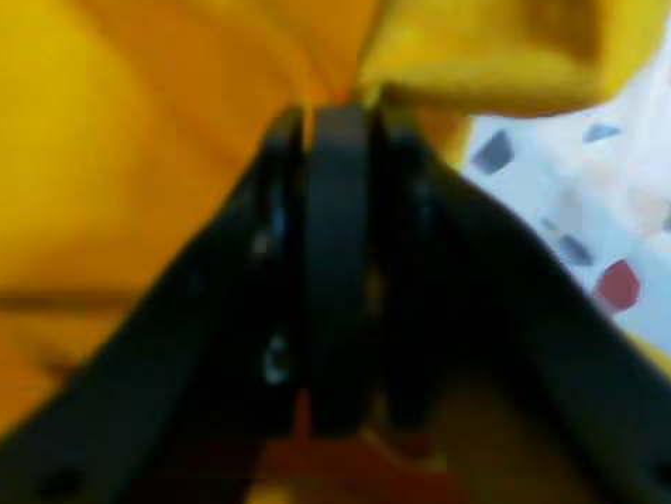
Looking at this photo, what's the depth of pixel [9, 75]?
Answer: 17.4 centimetres.
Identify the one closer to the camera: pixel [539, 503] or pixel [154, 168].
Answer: Pixel [539, 503].
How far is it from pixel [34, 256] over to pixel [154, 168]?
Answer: 3.2 centimetres.
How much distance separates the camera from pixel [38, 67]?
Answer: 17.5 centimetres.
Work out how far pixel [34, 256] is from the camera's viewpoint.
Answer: 17.2 centimetres.
